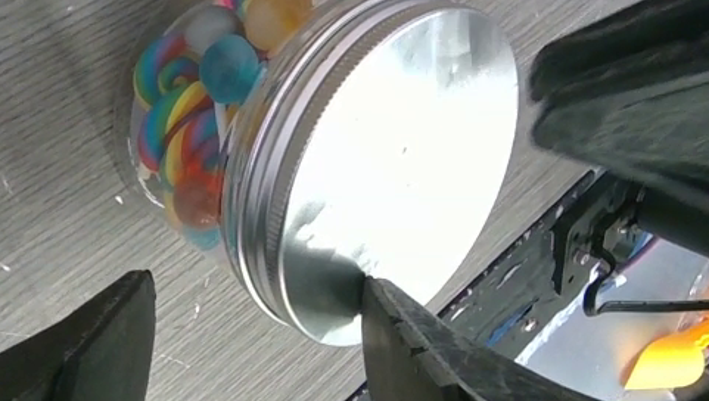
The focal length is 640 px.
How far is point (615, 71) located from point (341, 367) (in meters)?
0.204

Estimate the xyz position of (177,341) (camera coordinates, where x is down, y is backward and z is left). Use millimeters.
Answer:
(48, -211, 60)

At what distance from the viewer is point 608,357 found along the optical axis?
648 millimetres

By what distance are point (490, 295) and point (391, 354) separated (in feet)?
0.944

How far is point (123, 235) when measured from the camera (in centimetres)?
17.7

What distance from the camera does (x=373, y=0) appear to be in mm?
131

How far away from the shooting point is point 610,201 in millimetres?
434

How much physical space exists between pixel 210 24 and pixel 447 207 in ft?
0.234

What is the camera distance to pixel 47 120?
0.481 feet

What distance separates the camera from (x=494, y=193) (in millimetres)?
171

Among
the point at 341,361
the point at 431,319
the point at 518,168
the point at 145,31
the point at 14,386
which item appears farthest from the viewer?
the point at 518,168

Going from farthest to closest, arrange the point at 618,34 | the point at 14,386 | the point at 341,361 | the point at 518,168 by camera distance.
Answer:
the point at 518,168, the point at 341,361, the point at 618,34, the point at 14,386

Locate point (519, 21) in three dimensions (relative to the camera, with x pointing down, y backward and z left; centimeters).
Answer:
(-7.7, -28.5, -6.9)

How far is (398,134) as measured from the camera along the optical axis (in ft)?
0.441

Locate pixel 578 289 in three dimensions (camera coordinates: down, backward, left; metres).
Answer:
(0.063, -0.472, -0.155)

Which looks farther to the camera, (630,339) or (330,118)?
(630,339)

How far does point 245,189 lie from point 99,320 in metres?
0.036

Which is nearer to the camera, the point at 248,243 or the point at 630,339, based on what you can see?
the point at 248,243

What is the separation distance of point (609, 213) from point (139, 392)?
0.380 m

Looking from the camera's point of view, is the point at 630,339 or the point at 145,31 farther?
the point at 630,339

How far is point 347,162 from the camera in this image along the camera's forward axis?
126 millimetres

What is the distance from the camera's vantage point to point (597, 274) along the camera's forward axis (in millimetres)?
483

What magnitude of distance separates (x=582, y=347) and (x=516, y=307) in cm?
17.9
